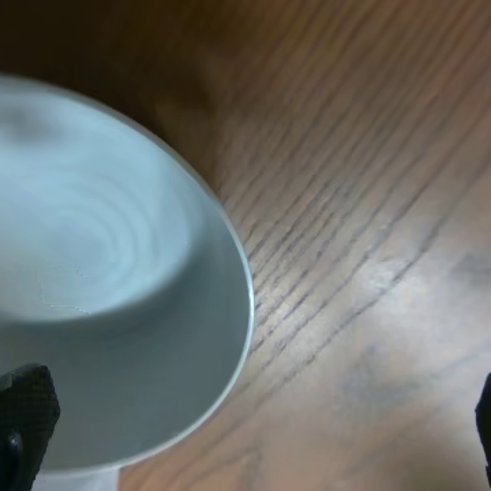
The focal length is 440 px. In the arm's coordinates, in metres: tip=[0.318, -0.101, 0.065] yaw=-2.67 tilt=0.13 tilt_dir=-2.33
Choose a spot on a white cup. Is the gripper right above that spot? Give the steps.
White cup: at (36, 244)
Going straight down, the gripper lands at: (239, 281)
Offset right in the image: about -0.069 m
Offset up in the image: about 0.009 m
Image right, in the arm's axes = (cos(yaw), sin(yaw)) = (cos(-2.67), sin(-2.67)) = (-0.891, -0.454)
Image up, in the arm's axes = (-sin(yaw), cos(yaw)) = (0.454, -0.891)
Move = offset right * image right + offset up * image up = -0.069 * (-0.891, -0.454) + 0.009 * (0.454, -0.891) = (0.066, 0.023) m
Goal = tip + move = (0.318, -0.101) + (0.066, 0.023) = (0.384, -0.078) m
Length of the move = sqrt(0.066^2 + 0.023^2) = 0.070 m
Lined up (within 0.02 m)? 0.070 >= 0.02, so no
